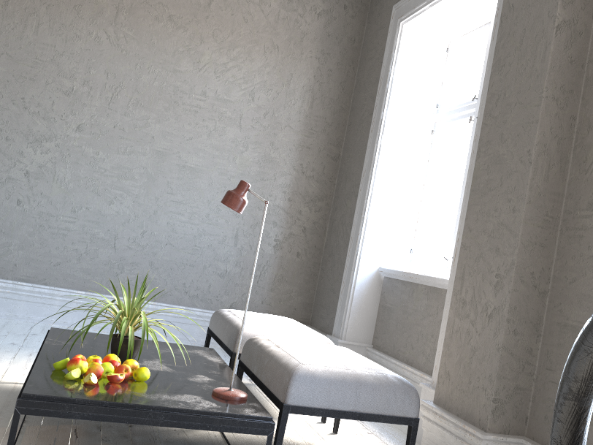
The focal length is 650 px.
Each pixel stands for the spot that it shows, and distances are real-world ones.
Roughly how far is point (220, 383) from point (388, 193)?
259 centimetres

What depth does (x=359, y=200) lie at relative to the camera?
5.03 meters

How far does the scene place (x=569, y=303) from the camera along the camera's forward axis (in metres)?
2.64

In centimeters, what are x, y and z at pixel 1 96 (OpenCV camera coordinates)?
(-220, -94, 495)

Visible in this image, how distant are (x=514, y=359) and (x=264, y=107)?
11.3ft

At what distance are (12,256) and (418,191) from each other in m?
3.12

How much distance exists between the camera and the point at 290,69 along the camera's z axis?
5589 mm

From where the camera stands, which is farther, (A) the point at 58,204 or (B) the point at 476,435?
(A) the point at 58,204

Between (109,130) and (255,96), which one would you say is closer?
(109,130)

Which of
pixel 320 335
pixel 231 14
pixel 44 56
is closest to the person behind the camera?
pixel 320 335

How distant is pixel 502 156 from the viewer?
2.96m

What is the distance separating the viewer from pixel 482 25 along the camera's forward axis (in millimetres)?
4561

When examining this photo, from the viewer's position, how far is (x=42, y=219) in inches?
198

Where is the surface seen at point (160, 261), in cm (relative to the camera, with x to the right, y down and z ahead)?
(-110, 32, 529)

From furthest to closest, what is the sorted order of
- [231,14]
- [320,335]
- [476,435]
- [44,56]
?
[231,14]
[44,56]
[320,335]
[476,435]

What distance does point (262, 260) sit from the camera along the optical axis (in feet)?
18.2

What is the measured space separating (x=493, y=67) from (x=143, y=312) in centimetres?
204

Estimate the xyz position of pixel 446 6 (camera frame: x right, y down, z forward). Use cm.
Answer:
(105, -150, 446)

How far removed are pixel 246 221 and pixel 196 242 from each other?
45 centimetres

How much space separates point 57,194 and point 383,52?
281 cm

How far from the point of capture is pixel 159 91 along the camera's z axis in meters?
5.28

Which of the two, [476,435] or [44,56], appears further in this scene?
[44,56]

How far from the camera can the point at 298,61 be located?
561 centimetres
